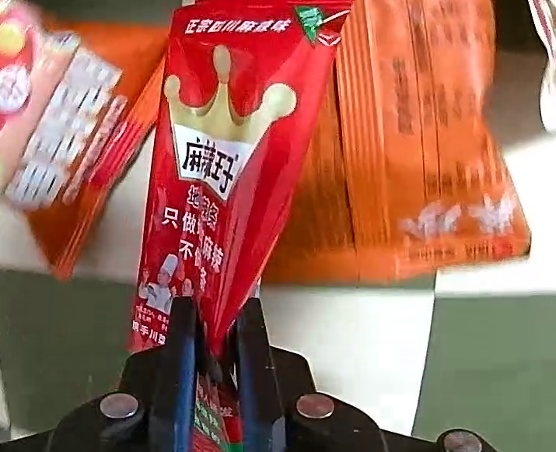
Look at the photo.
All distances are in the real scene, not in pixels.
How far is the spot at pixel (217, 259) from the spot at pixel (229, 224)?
9 mm
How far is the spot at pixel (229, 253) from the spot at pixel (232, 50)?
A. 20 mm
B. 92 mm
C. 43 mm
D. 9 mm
C
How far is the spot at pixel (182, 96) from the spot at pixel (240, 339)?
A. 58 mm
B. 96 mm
A
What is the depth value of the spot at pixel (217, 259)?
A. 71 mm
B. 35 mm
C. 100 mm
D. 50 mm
C
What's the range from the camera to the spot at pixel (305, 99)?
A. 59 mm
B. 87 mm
B
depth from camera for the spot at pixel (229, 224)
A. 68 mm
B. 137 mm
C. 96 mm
C
